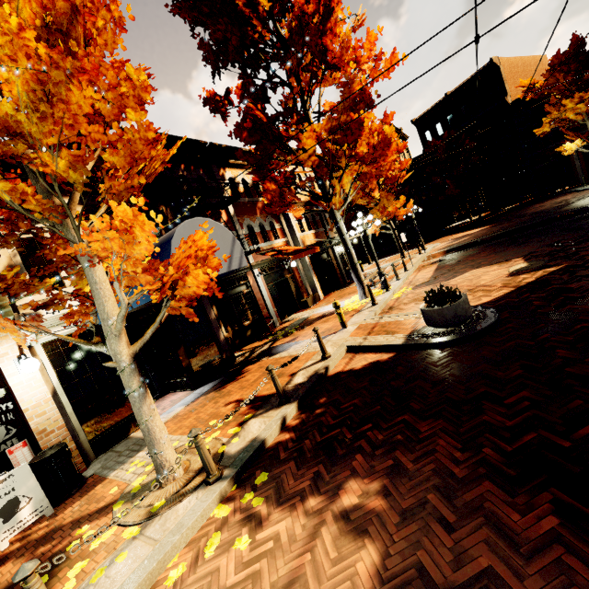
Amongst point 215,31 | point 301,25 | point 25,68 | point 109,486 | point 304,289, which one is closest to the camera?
point 25,68

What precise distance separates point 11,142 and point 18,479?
5508 mm

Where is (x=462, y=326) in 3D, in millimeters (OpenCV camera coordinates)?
(3660, 692, 6418)

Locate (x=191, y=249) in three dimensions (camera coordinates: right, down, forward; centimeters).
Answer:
(-140, -61, 401)

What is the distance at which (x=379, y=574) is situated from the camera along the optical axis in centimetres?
251

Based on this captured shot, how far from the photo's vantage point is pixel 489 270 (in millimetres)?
10586

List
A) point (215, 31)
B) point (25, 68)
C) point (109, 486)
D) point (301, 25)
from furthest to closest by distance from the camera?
point (215, 31) > point (301, 25) > point (109, 486) > point (25, 68)

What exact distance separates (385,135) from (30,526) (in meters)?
13.7

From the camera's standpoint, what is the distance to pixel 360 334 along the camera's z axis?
8.61 meters

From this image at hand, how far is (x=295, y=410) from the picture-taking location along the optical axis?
5.80 metres

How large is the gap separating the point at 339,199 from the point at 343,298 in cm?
537

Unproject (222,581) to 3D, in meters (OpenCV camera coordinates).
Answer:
(-0.73, 2.91, 2.99)

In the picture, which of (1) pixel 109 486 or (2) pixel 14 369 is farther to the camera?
(2) pixel 14 369

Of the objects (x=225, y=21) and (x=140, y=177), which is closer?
(x=140, y=177)

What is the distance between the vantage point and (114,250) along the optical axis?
3779 millimetres

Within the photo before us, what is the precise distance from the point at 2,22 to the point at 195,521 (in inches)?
240

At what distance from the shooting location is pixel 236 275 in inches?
541

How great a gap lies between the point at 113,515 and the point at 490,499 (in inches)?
202

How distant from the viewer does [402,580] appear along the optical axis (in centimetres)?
241

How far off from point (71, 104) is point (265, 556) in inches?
227

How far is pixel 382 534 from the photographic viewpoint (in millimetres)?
2834

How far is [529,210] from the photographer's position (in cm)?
2322
